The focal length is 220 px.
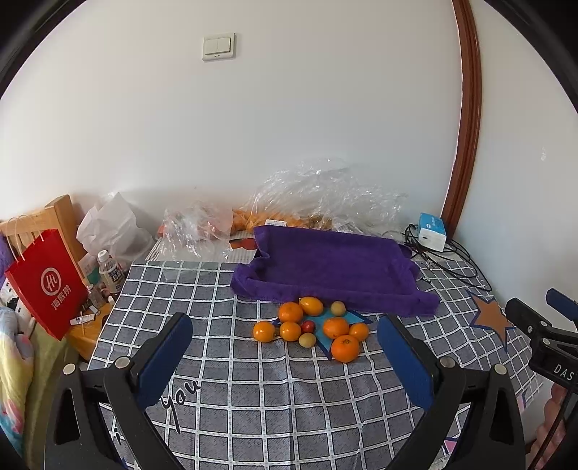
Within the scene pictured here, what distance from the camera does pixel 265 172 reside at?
59.7 cm

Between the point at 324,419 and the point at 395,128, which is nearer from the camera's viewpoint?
the point at 324,419

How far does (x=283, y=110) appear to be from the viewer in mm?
508

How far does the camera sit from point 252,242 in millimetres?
551

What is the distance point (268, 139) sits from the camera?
549 mm

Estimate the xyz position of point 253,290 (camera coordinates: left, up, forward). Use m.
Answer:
(0.056, -0.070, 0.387)

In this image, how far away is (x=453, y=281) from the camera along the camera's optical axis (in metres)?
0.442

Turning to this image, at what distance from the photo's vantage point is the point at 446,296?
397 millimetres

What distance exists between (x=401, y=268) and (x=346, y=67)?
54.7 cm

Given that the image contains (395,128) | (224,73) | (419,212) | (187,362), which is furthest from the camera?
(419,212)

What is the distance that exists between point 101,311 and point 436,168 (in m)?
1.131

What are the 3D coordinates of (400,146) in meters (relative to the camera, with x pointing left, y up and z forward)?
(-0.350, 0.318, 0.561)

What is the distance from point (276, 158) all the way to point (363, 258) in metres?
0.351

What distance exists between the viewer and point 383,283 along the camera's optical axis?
17.09 inches

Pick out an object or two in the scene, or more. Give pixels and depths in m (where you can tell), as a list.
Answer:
- water bottle (110,271)
- white-blue box (432,231): 0.542 m
- small red fruit (308,326): 0.329 m
- red paper bag (43,282)

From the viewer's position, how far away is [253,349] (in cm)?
30.7

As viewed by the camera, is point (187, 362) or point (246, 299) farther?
point (246, 299)

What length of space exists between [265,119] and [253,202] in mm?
232
